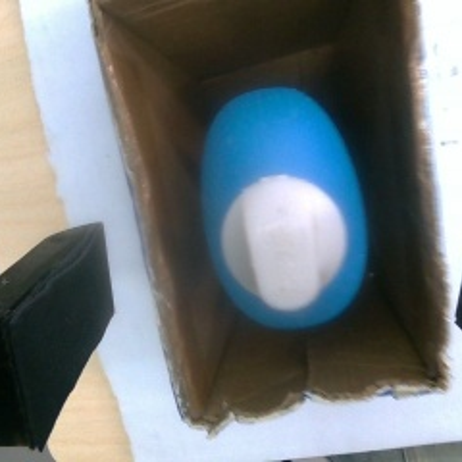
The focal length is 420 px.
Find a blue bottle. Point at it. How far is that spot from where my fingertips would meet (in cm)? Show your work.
Where the fingertips would meet: pixel (278, 259), depth ≈ 11.4 cm
Blue bottle: pixel (283, 226), depth ≈ 10.2 cm
Forward = object depth - fingertip depth = 10.2 - 11.4 = -1.2 cm
Right of the fingertips ≈ 0.0 cm
Down from the fingertips ≈ -0.9 cm
Straight-line distance = √(forward² + right² + down²) = √((-1.2)² + 0.0² + (-0.9)²) = 1.5 cm
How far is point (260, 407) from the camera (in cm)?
15.4
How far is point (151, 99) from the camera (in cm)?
16.9
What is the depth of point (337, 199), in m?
0.12
